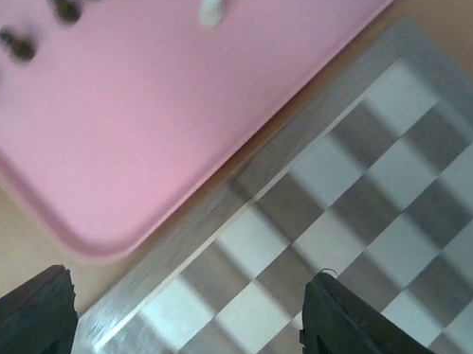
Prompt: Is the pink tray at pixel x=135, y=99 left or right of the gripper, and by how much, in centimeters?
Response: 3.9 cm to the left or so.

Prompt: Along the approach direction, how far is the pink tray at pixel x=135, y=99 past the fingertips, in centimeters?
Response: 16.1 cm along the approach axis.

